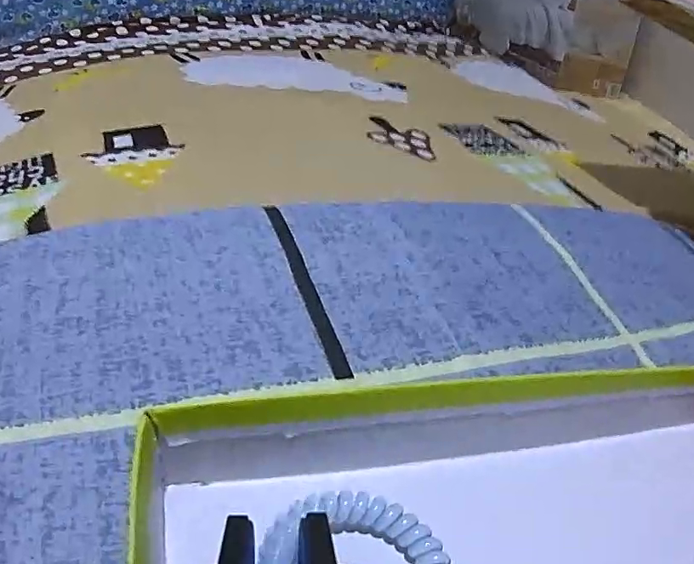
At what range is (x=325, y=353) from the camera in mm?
193

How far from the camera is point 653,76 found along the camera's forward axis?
1.142 meters

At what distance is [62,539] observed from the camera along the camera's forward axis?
0.118 meters

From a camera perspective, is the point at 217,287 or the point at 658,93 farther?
the point at 658,93

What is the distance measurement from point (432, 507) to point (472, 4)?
1405mm

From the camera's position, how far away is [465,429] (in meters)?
0.157

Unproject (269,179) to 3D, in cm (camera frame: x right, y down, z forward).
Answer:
(-6.7, -9.4, 46.2)

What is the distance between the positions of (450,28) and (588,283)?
1.297 metres

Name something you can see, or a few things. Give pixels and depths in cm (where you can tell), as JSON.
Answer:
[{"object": "yellow sheet", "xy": [195, 150], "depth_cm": 50.2}, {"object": "pale blue coil bracelet", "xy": [409, 534]}]

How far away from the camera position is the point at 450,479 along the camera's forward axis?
15.5cm

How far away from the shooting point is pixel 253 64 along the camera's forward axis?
0.840 m

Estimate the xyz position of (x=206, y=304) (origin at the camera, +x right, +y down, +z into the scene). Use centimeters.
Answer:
(-5.6, 0.8, 20.5)

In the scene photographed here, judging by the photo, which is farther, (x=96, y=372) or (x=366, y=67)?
(x=366, y=67)

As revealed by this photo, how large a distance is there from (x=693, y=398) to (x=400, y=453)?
0.139m

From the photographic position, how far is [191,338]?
0.621ft

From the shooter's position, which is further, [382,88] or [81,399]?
[382,88]

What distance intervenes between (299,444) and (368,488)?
0.027 meters

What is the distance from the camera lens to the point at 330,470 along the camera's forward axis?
14.8cm
